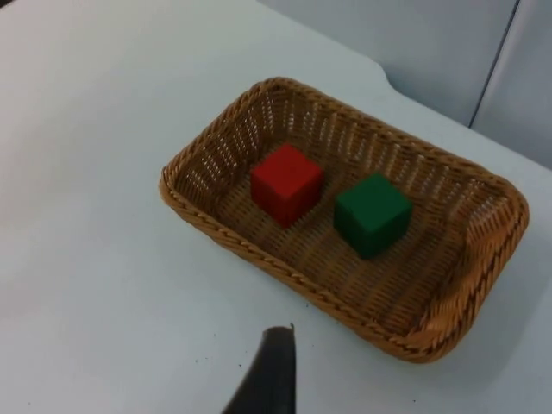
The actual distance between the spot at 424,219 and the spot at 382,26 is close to 250 mm.
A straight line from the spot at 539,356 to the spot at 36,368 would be 428 mm long.
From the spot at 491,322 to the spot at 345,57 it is 370 mm.
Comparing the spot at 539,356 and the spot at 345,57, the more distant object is the spot at 345,57.
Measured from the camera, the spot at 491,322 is 465 mm away.
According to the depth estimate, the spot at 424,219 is 512 mm from the camera.
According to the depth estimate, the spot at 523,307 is 472 mm from the camera.
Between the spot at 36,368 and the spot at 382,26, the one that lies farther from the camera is the spot at 382,26.
